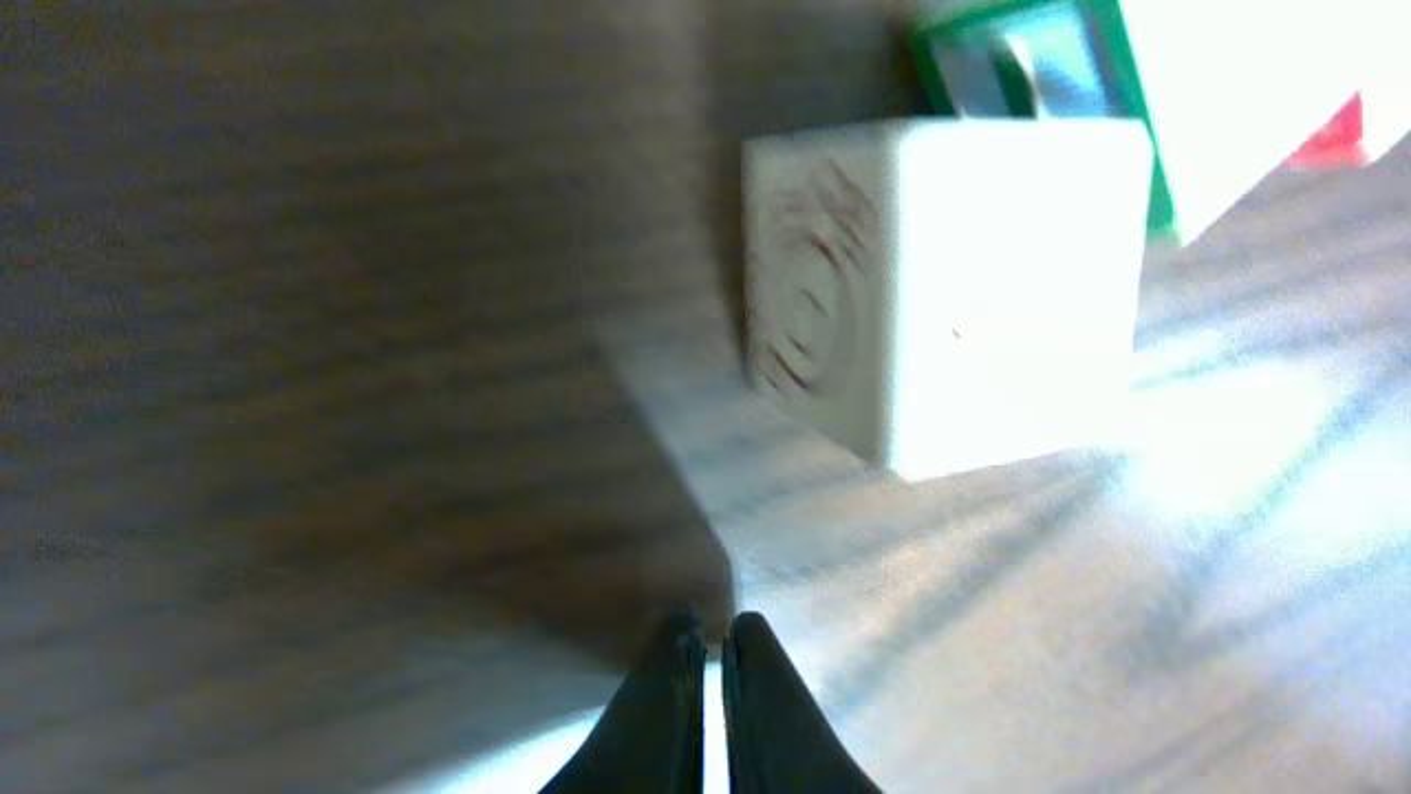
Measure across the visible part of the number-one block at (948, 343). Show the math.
True size ~ 3.0 cm
Edge pixels: (948, 120), (948, 473)
Size in the image = 473 - 120 = 353 px
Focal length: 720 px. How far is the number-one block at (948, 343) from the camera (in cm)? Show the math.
Distance from the camera = focal length * true size / size in the image = 720 * 3.0 / 353 = 6.1 cm
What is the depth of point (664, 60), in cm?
7.6
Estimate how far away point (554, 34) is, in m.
0.071
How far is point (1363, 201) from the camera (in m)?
0.134
